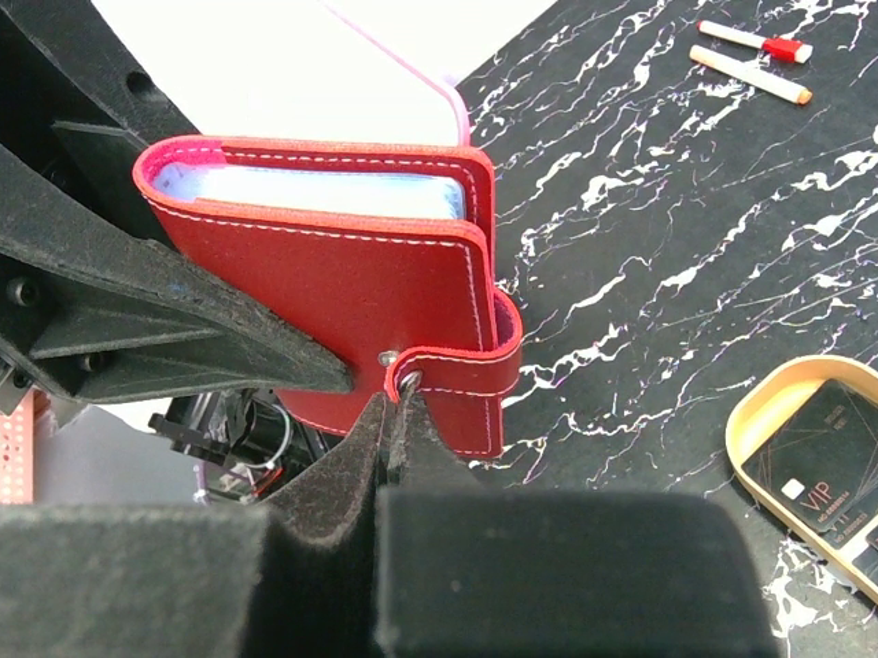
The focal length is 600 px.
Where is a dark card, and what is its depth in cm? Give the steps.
Pixel: (840, 442)
Edge pixels: (781, 502), (877, 406)
Size in the image = √((877 - 781)² + (502 - 406)²) = 136 px
Actual size ≈ 8.5 cm
Depth = focal length × actual size / size in the image = 600 × 8.5 / 136 = 37.5 cm
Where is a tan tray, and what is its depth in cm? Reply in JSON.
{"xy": [775, 398], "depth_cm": 40.0}
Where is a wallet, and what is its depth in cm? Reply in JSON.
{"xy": [376, 280], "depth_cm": 12.1}
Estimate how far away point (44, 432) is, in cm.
81.3
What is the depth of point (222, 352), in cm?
15.4
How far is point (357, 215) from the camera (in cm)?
11.0
